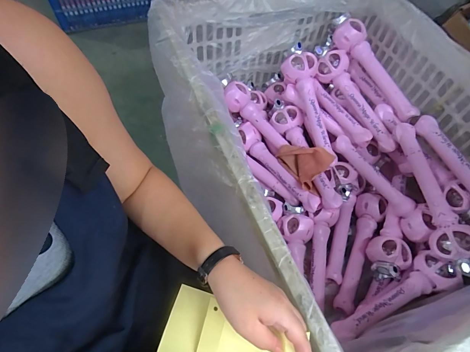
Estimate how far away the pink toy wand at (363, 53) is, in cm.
81.5
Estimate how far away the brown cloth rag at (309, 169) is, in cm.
78.7
